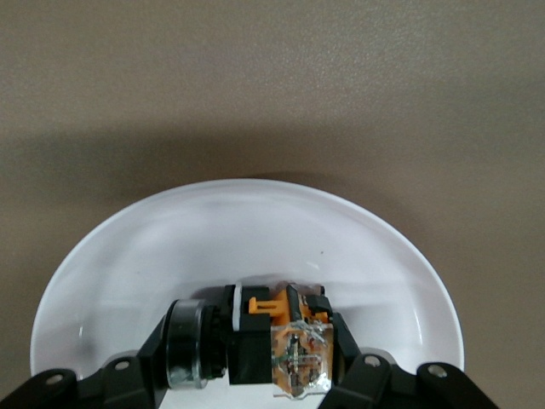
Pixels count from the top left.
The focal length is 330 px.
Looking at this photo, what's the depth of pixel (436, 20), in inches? 4.8 in from the camera.
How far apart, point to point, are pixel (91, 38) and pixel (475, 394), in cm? It's about 17.4 cm.
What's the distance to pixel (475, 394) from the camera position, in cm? It's roughly 9.2 cm from the lens.
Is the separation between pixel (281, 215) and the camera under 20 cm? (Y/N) Y
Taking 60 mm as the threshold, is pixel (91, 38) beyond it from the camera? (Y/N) Y
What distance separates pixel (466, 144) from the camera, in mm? I'd estimate 135 mm.
